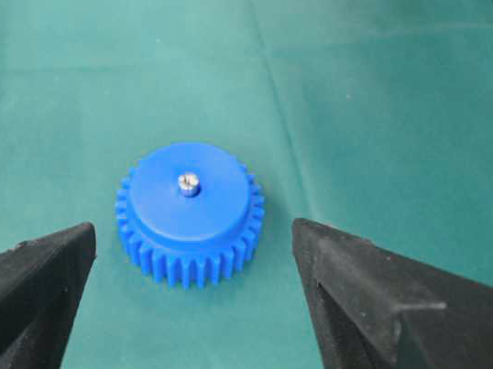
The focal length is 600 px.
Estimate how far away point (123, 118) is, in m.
0.44
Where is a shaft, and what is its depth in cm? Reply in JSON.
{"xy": [188, 182], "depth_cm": 35.0}
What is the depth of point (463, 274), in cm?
36.6
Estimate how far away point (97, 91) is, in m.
0.45
